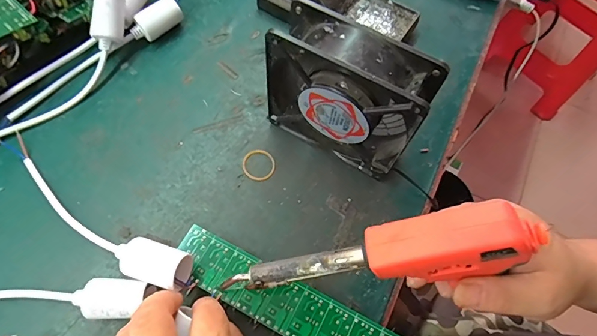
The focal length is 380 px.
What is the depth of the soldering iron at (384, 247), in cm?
23.0
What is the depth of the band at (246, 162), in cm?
33.9
